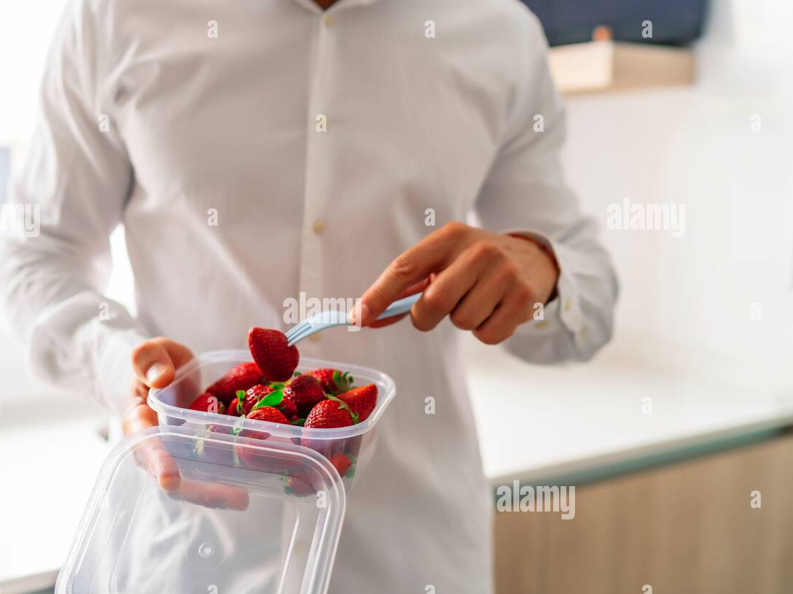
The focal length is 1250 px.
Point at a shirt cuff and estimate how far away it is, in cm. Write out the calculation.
Position in the image: (561, 301)
Edge pixels: (555, 242), (560, 329)
Apparent span = sqrt((560 - 555)^2 + (329 - 242)^2) = 87 px
True span: about 6.5 cm
Distance = focal length * true span / apparent span = 1250 * 6.5 / 87 = 93.4 cm
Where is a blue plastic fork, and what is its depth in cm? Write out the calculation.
Position in the image: (343, 319)
Edge pixels: (287, 333), (419, 298)
Apparent span = sqrt((419 - 287)^2 + (333 - 298)^2) = 137 px
True span: about 8.5 cm
Distance = focal length * true span / apparent span = 1250 * 8.5 / 137 = 77.6 cm
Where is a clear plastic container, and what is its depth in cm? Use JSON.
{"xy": [215, 515], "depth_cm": 68.5}
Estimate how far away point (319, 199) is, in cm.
88.9
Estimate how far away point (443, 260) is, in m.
0.802
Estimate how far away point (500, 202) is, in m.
1.015
